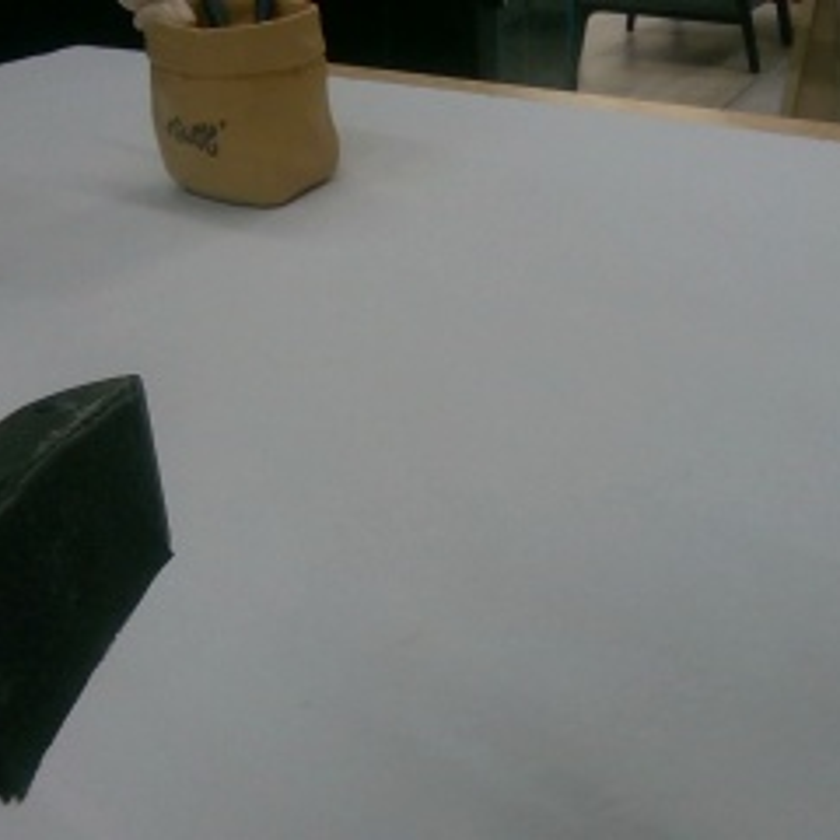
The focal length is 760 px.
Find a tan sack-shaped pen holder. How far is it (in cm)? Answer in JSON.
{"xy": [239, 106], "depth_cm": 32.4}
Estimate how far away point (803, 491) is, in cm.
19.4
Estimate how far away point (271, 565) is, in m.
0.183
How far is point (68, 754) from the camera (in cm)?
14.6
